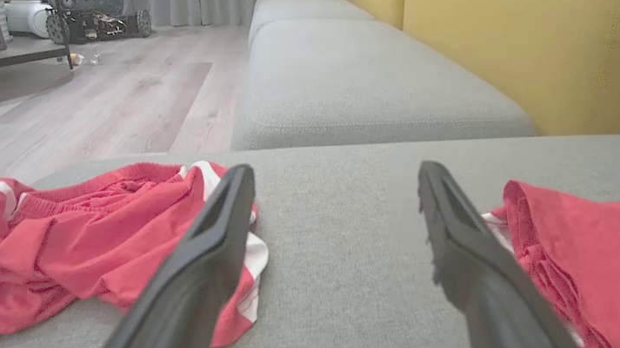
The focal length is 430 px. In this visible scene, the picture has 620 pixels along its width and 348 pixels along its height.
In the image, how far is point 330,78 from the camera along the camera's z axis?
0.86m

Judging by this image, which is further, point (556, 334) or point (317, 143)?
point (317, 143)

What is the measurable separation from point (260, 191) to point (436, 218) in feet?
1.19

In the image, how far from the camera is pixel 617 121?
712 mm

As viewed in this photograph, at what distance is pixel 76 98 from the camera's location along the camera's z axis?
6.241 ft

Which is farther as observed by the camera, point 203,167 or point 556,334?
point 203,167

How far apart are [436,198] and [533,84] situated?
0.88 m

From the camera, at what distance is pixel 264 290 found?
31.8 cm

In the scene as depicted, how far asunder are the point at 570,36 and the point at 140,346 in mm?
863

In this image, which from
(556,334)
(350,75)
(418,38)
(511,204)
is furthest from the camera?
(418,38)

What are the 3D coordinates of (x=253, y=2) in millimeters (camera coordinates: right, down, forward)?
(-496, -1509, 3639)

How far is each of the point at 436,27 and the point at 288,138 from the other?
0.86 meters

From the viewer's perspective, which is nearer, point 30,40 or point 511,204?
point 511,204

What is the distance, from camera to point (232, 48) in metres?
2.82

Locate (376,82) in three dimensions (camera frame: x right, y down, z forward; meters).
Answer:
(0.134, -0.185, 0.836)

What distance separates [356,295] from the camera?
0.31 m

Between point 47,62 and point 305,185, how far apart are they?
258.3 centimetres

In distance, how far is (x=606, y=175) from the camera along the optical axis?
45.0 cm

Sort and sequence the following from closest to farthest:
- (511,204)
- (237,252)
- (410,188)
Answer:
(237,252) → (511,204) → (410,188)

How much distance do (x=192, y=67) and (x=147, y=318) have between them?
2475 millimetres

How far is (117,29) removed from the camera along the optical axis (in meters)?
3.06

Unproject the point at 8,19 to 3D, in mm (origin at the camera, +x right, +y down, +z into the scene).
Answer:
(-2188, -1122, 3050)

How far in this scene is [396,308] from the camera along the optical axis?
30.0 centimetres
